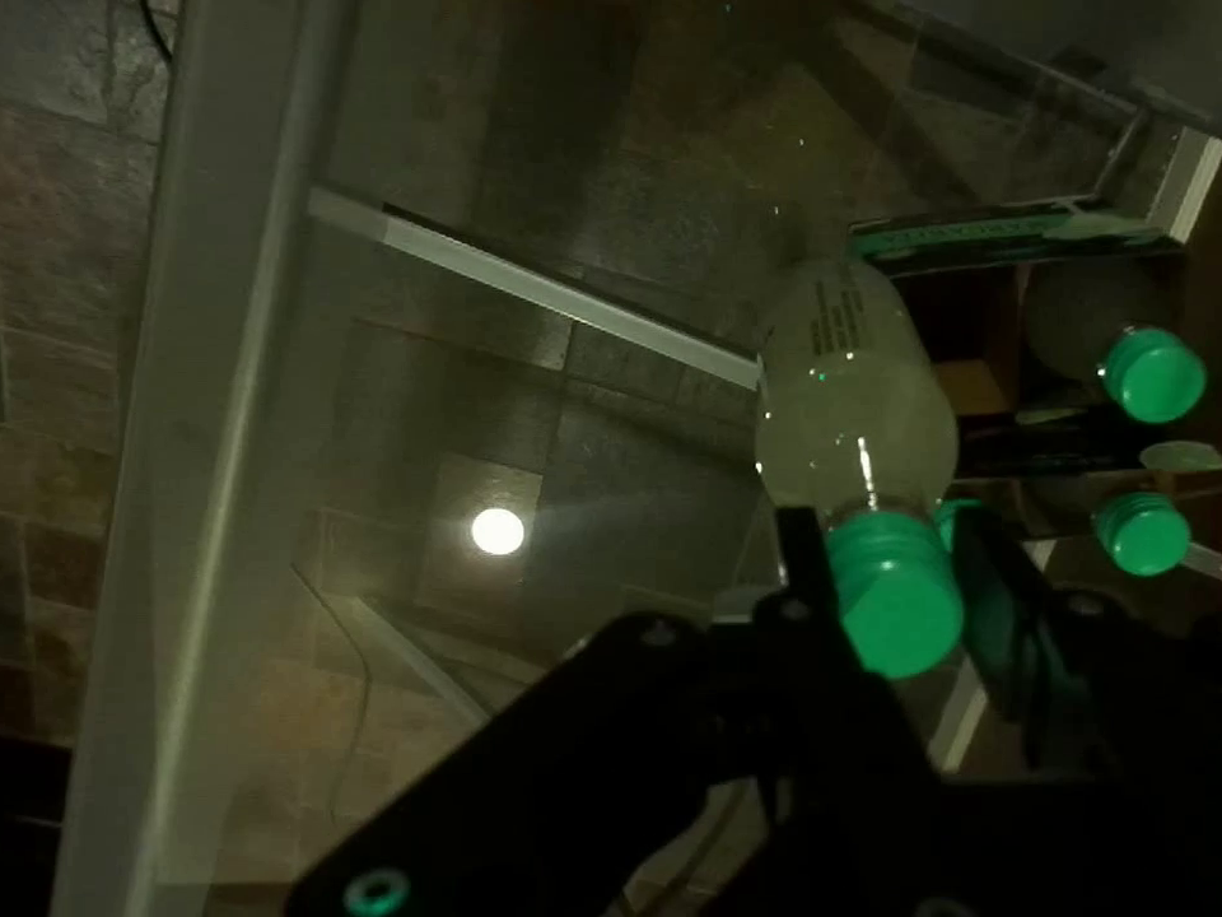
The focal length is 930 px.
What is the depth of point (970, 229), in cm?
37.7
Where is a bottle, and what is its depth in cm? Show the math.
Position in the image: (854, 418)
Edges: (759, 471), (954, 465)
Size in pixels = √((954 − 759)² + (471 − 465)²) = 195 px
True size ≈ 4.6 cm
Depth = focal length × true size / size in pixels = 930 × 4.6 / 195 = 21.9 cm
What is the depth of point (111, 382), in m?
1.364
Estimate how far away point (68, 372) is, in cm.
135.8
